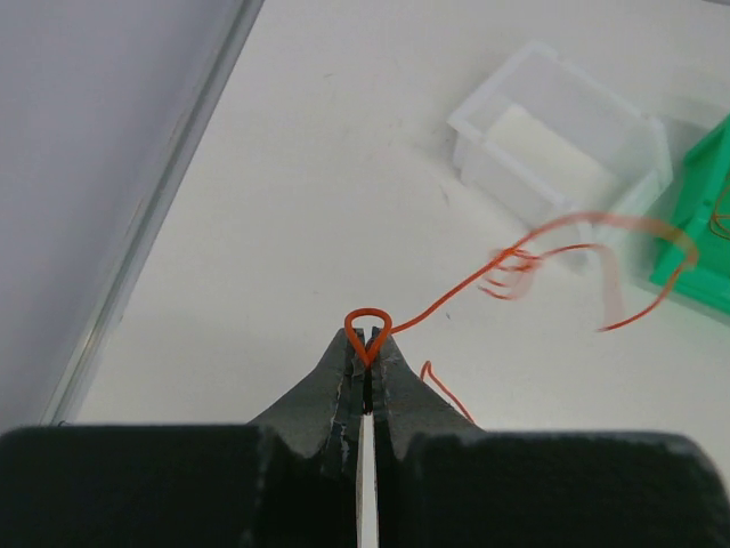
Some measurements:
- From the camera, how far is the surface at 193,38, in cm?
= 55.9
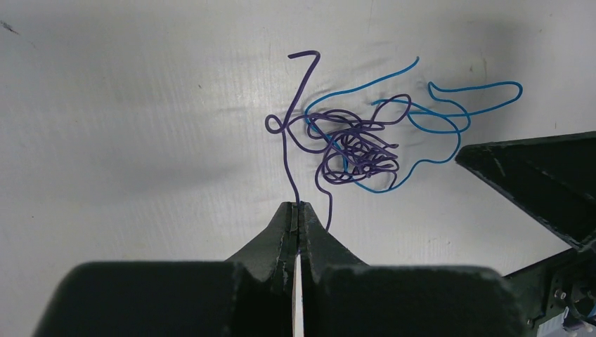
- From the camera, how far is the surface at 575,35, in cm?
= 29.3
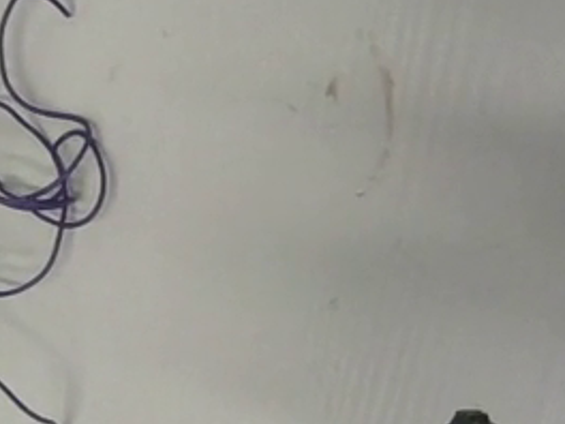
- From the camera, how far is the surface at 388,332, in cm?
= 26.5
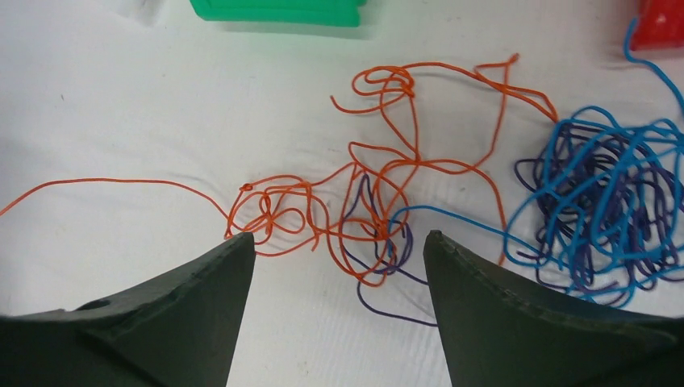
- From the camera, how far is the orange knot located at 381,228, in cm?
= 22.3
